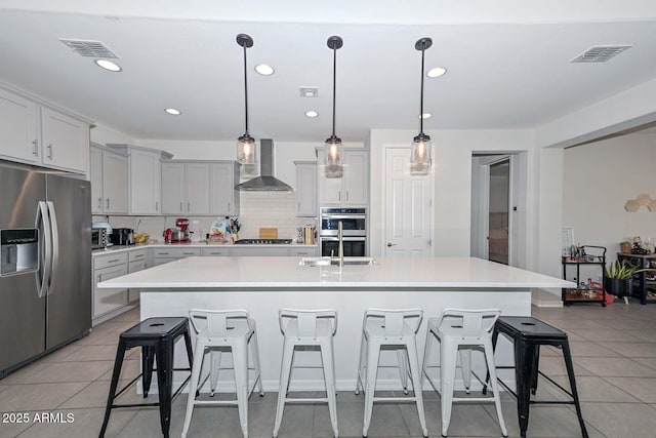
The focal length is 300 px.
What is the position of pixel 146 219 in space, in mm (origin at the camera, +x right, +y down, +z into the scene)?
(-3051, 0, 4977)

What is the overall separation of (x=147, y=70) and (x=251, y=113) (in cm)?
125

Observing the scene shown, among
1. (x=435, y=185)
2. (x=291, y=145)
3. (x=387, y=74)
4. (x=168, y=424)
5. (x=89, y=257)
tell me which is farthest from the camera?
(x=291, y=145)

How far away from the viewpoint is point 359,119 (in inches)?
152

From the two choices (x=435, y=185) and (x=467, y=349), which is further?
(x=435, y=185)

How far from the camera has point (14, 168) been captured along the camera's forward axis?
8.07 ft

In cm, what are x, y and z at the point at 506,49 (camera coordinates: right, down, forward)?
(134, -127, 222)

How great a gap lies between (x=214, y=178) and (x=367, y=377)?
400cm

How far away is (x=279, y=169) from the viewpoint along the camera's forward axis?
16.9 feet

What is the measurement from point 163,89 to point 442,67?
263cm

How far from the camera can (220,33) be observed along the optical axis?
2.03m

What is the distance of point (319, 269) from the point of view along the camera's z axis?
90.7 inches

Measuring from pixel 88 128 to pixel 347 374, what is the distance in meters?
4.01

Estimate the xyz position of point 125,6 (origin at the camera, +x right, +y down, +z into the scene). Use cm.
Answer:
(-127, -133, 186)

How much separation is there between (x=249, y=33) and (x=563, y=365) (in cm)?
378

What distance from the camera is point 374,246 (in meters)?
4.35

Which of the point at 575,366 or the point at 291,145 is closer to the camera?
the point at 575,366

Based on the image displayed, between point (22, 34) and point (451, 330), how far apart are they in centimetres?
350

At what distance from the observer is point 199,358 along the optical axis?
1.77 meters

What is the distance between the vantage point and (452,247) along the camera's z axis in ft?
14.3

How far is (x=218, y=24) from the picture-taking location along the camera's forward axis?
1.94m

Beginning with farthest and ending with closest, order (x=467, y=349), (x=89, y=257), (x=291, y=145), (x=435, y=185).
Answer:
1. (x=291, y=145)
2. (x=435, y=185)
3. (x=89, y=257)
4. (x=467, y=349)

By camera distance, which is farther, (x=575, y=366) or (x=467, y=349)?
(x=575, y=366)
